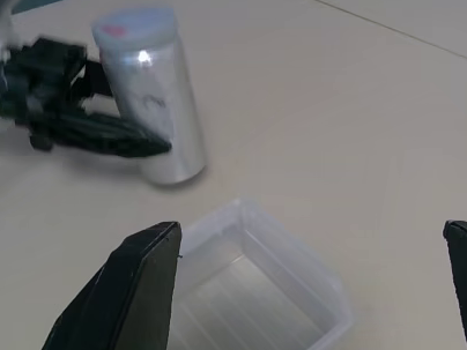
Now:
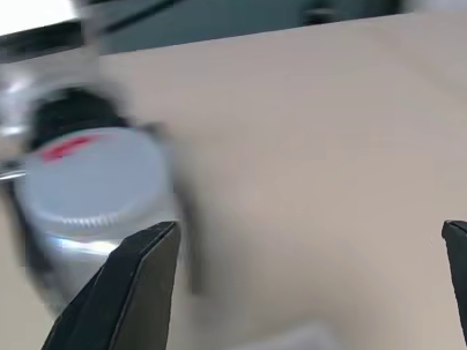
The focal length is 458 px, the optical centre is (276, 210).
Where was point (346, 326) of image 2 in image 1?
[274, 212]
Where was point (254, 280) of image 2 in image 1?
[174, 198]
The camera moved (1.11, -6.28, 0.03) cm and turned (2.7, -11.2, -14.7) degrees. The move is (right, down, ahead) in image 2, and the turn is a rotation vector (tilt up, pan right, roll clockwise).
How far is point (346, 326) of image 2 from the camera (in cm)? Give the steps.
Match in image 1: (274, 212)
Lens distortion: small
With the camera's turn undone = (274, 212) rotated by (-2.7, 11.2, 14.7) degrees = (360, 245)
Disparity in y = 245 - 326 = -81 px
Pixels from centre = 245 - 210 = 35 px
Depth = (focal length * move down - pixels from centre * move ahead) / disparity = (458 * (-6.28) - 35 * 0.03) / (-81) = (-2876.24 - 1.05) / (-81) = -2877.29 / (-81) = 35.5 cm
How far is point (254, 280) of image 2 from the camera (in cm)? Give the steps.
Match in image 1: (174, 198)
Lens distortion: small
With the camera's turn undone = (174, 198) rotated by (-2.7, 11.2, 14.7) degrees = (268, 206)
Disparity in y = 206 - 280 = -74 px
Pixels from centre = 206 - 210 = -4 px
Depth = (focal length * move down - pixels from centre * move ahead) / disparity = (458 * (-6.28) - (-4) * 0.03) / (-74) = (-2876.24 - (-0.12)) / (-74) = -2876.12 / (-74) = 38.9 cm
